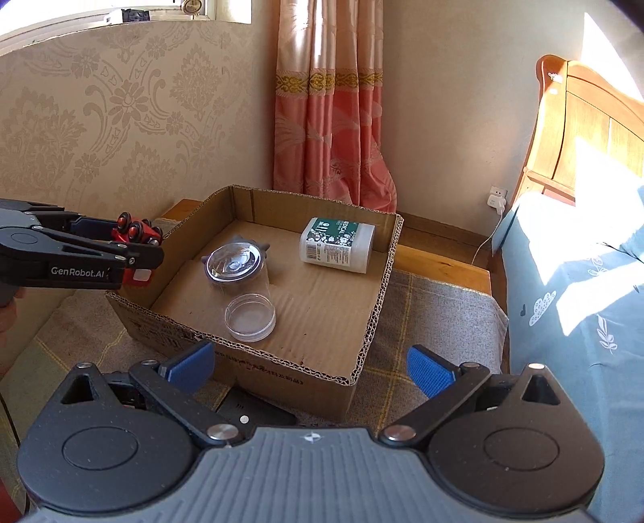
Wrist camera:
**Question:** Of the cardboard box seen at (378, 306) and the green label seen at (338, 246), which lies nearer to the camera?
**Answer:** the cardboard box

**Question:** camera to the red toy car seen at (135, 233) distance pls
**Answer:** 20.2 centimetres

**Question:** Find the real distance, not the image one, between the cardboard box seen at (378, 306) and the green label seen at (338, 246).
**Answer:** 11.6 centimetres

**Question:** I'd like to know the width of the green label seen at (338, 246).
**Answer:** 5.4 centimetres

